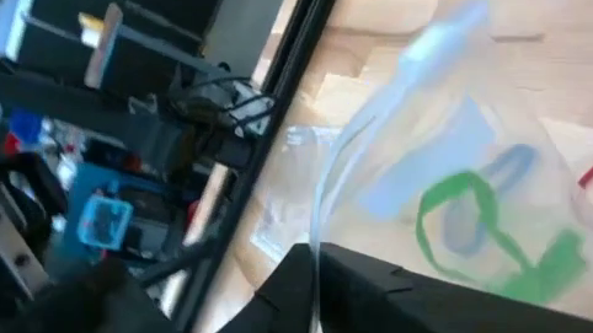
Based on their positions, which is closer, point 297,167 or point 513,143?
point 513,143

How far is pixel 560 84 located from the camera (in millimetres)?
235

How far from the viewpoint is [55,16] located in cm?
315.6

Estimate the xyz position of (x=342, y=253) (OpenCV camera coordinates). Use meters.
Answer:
(0.011, 0.021, 0.095)

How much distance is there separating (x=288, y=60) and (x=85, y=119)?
0.261m

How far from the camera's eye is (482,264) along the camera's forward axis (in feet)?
0.777

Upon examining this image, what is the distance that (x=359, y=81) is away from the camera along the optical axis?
1.332 feet

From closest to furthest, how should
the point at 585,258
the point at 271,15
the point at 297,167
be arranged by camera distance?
the point at 585,258 < the point at 297,167 < the point at 271,15

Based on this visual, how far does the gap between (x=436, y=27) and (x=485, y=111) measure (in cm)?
10.2

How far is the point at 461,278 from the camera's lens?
0.245 metres

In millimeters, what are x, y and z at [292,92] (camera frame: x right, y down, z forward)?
(-7, -95, 524)

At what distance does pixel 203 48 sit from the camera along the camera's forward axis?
375.2cm

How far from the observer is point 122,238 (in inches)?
88.81

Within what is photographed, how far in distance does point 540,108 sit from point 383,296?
8.80 inches

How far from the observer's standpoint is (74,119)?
16.82 inches

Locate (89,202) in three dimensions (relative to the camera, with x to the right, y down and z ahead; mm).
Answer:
(-1150, 197, 2122)

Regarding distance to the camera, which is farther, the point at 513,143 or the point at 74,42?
the point at 74,42

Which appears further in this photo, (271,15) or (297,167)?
(271,15)

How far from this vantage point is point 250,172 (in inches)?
20.93

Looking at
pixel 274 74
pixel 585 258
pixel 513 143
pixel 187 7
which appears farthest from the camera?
pixel 187 7

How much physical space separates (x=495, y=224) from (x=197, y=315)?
457 mm

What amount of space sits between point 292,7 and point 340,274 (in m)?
0.589

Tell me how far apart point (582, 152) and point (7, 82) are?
1.579 ft
